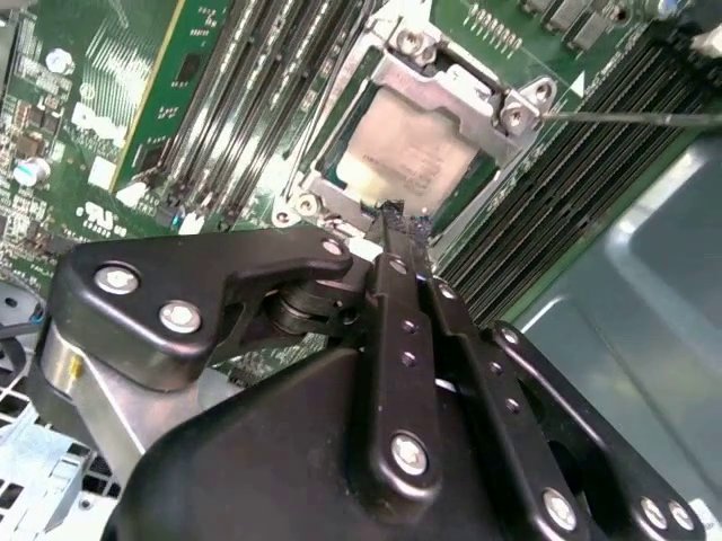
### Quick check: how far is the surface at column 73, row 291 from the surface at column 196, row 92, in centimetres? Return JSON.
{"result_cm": 11.1}

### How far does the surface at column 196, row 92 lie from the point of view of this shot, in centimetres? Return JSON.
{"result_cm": 15.4}

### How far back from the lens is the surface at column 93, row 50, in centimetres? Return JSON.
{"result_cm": 15.1}

